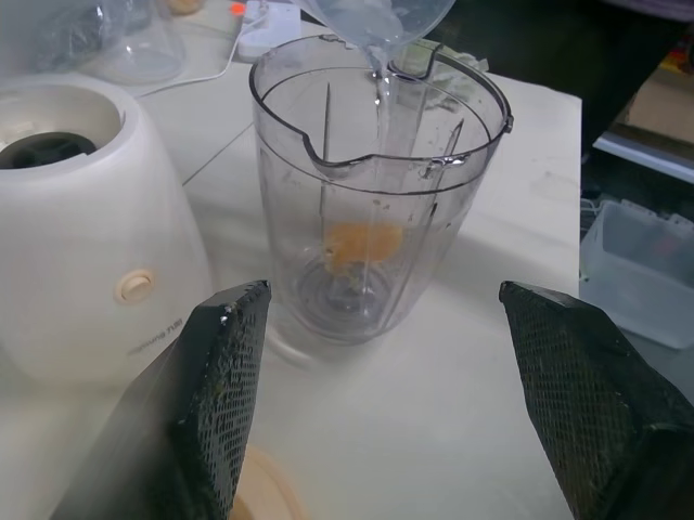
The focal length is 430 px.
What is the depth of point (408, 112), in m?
0.26
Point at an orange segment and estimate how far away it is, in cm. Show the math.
Position in the image: (350, 243)
Edges: (325, 249), (403, 234)
Apparent size = sqrt((403 - 325)^2 + (249 - 234)^2) = 79 px
True size: about 4.1 cm
Depth = focal length * true size / apparent size = 430 * 4.1 / 79 = 22.3 cm
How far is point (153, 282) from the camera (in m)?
0.26
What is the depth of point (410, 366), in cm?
30.1
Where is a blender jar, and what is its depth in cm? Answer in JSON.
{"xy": [370, 194], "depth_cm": 18.3}
